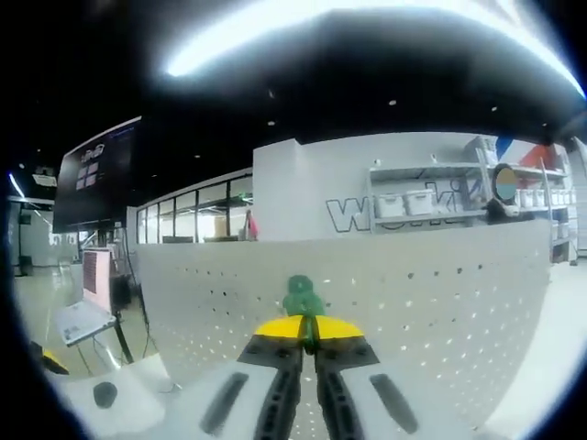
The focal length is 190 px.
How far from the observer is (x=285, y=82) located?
5.780ft

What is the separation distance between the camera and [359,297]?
0.163m

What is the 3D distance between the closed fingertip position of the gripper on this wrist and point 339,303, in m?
0.049

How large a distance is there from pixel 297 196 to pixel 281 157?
27.48 inches

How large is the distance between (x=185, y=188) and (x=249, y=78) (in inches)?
157.76

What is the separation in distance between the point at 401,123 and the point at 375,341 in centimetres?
300.1

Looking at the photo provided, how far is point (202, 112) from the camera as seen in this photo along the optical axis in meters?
2.024

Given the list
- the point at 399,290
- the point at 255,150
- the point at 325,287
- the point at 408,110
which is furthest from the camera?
the point at 255,150

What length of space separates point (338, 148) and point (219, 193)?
2.900 metres

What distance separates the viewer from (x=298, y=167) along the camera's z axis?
2.771 m

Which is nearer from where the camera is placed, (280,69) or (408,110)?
(280,69)

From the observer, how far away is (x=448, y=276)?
0.451 feet

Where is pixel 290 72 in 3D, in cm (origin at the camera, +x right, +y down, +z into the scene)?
(-17.3, -165.2, 162.6)

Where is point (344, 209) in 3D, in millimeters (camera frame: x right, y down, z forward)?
(538, -218, 2695)

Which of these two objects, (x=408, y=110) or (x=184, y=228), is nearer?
(x=408, y=110)

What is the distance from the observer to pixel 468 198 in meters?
2.076

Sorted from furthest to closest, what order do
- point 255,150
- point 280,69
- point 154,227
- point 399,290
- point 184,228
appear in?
1. point 154,227
2. point 184,228
3. point 255,150
4. point 280,69
5. point 399,290

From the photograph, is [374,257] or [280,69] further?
[280,69]

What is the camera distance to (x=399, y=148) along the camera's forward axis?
2440mm

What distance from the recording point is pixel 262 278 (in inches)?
7.66

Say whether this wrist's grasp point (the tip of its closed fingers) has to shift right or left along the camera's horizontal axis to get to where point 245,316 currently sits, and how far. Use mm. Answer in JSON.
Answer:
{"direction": "left", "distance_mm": 82}

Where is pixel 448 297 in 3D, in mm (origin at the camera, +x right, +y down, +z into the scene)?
(133, 68, 136)

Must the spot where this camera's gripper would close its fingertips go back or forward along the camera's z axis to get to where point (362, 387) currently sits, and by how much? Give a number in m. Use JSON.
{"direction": "back", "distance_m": 0.082}

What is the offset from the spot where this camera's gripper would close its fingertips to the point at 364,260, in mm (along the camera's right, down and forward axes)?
(40, -24, 36)

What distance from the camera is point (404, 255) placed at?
15.3 centimetres

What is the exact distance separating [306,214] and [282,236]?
0.478 metres

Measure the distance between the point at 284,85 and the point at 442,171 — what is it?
2170 millimetres
